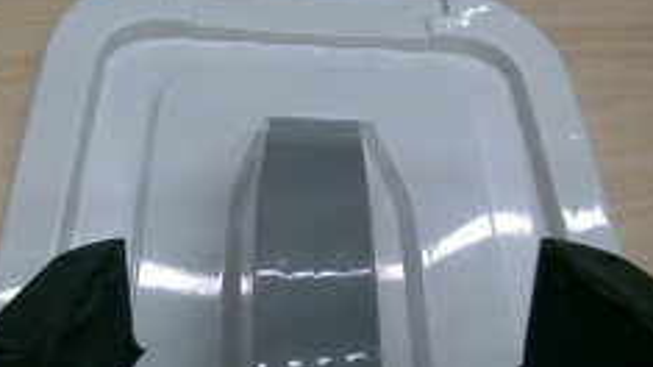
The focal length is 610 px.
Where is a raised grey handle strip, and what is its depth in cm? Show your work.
Pixel: (318, 335)
Opposite edges: (254, 354), (378, 349)
Size in pixels = √((378 - 254)² + (354 - 349)²) = 124 px
Real size ≈ 2.5 cm
Distance = focal length × real size / size in pixels = 610 × 2.5 / 124 = 12.3 cm
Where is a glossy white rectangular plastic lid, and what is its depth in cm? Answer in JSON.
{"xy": [304, 196], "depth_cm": 13.5}
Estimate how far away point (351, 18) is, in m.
0.205
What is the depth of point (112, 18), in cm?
19.4
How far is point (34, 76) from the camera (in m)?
0.191
